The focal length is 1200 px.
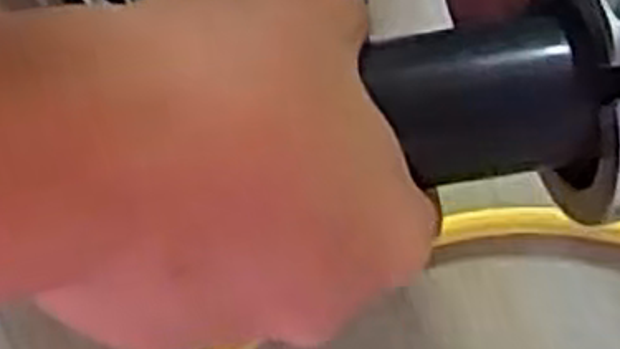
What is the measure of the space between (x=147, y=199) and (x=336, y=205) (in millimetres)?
48

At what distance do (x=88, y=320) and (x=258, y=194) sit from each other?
5.7 centimetres

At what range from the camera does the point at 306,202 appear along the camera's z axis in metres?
0.251

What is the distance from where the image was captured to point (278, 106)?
0.247m

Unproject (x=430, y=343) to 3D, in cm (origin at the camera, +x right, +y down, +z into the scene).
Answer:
(4.2, 5.8, 42.2)

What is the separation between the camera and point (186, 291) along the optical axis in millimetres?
255

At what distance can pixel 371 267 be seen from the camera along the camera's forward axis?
269 millimetres

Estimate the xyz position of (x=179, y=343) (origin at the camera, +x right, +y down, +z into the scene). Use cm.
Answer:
(-3.1, 4.0, 28.6)

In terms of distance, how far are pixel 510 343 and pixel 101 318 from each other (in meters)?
0.193

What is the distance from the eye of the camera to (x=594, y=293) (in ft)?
1.409

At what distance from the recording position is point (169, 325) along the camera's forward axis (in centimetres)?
27.0

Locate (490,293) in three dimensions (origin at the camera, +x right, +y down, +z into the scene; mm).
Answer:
(62, 41, 424)

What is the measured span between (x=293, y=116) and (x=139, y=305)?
53 mm

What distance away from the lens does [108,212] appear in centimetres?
22.1

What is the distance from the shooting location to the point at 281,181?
0.246 m

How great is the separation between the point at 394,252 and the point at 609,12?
7.6cm

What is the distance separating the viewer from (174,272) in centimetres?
24.9
